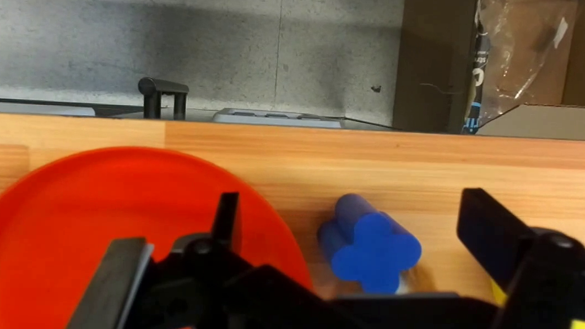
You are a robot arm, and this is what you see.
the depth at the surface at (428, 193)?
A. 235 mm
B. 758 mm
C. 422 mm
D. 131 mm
A
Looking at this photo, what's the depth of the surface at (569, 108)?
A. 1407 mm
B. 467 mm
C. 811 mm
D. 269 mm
B
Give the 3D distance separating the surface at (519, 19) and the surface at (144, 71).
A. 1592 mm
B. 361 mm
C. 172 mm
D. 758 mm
D
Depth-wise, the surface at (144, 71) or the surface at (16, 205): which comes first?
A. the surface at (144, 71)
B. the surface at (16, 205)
B
